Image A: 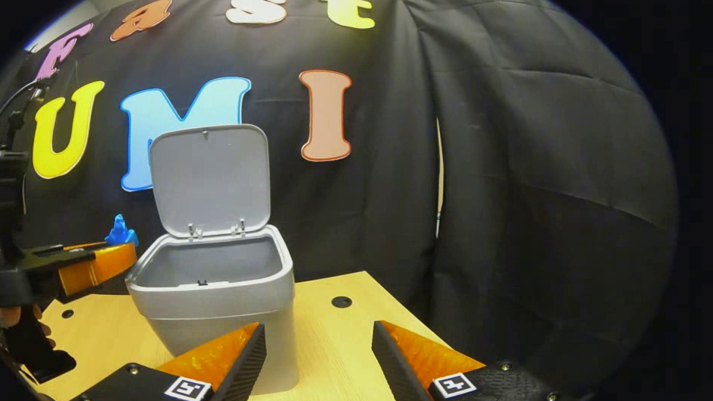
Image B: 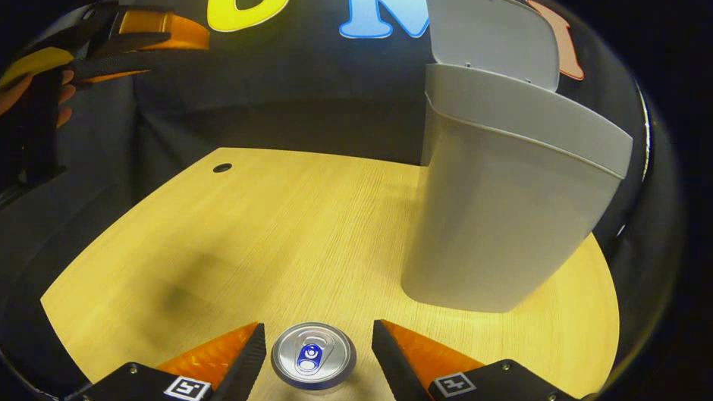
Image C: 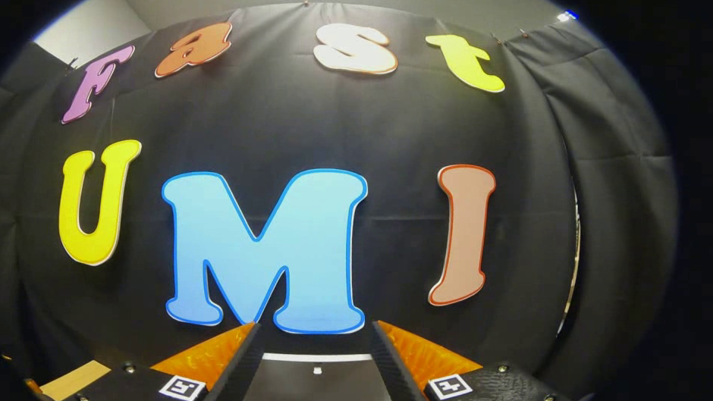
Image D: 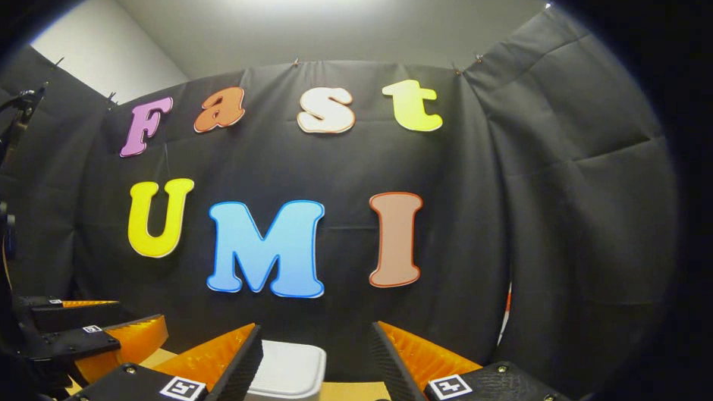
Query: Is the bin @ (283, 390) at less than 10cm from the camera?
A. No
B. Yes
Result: A
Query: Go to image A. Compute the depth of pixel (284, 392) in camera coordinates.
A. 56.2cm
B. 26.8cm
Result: B
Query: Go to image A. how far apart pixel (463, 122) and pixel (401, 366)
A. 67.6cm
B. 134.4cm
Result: A
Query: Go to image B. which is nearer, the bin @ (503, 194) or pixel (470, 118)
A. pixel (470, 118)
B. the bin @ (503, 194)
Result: A
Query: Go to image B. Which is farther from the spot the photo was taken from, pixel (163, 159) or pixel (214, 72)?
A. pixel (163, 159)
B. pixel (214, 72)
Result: A
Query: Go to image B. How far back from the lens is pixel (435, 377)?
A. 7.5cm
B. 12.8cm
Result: A
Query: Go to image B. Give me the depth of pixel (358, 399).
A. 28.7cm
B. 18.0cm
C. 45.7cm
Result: B
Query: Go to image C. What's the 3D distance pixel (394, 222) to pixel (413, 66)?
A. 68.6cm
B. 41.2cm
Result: B
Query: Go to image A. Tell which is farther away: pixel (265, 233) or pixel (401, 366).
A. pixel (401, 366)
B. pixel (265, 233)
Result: B
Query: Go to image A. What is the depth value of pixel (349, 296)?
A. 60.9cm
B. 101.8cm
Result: A
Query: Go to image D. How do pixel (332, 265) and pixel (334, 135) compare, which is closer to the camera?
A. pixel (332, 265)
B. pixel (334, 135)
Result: A
